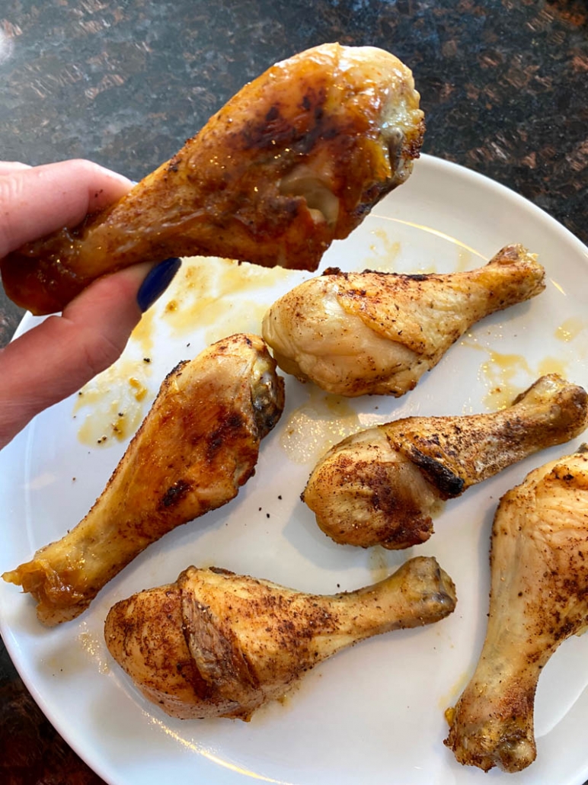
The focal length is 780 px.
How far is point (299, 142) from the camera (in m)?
0.217
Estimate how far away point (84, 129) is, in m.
0.381
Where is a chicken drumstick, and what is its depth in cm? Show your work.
Position in the image: (255, 634)
Endpoints: (116, 660), (455, 594)
Apparent size = sqrt((455 - 116)**2 + (660 - 594)**2) = 345 px
Actual size ~ 12.0 cm
Distance = focal length * actual size / apparent size = 780 * 12.0 / 345 = 27.1 cm
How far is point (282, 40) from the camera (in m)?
0.393
